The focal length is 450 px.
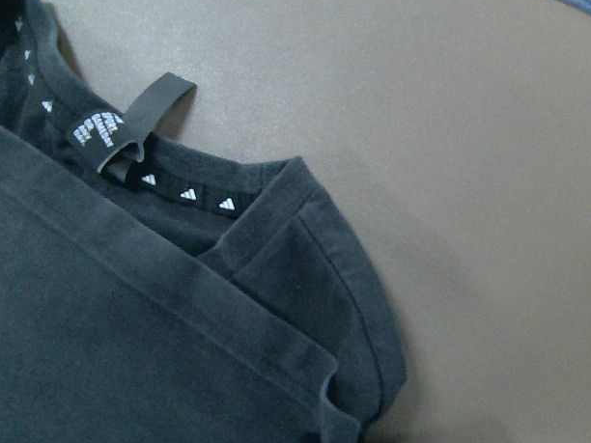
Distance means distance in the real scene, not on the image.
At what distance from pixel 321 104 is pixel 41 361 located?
15.3cm

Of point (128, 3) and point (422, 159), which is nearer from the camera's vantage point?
point (422, 159)

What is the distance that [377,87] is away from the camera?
7.43 inches

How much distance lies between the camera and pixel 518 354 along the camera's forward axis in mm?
161

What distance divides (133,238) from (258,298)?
0.184 ft

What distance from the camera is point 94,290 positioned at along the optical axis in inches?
6.99

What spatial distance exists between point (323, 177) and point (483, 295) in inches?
3.01

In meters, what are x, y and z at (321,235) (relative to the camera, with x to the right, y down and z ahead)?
(0.010, 0.006, 0.174)

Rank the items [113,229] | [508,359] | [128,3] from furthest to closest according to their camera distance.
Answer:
[128,3], [113,229], [508,359]

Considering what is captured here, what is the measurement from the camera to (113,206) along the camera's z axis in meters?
0.18

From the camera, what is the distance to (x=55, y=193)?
0.19 metres

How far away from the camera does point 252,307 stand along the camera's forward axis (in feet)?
0.56

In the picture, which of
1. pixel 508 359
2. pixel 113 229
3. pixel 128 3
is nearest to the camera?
pixel 508 359

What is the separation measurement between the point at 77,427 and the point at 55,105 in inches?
5.37

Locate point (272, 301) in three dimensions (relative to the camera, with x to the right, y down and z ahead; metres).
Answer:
(-0.009, 0.031, 0.172)

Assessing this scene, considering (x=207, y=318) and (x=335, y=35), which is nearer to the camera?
(x=207, y=318)

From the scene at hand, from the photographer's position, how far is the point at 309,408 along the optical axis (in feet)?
0.53

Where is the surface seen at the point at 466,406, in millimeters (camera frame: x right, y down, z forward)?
(61, 66, 160)

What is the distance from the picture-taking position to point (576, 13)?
18.2 cm

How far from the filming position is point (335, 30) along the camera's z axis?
19.7cm

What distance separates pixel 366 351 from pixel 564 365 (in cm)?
6.9

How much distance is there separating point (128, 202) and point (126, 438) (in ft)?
0.30

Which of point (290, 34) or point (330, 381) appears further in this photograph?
point (290, 34)
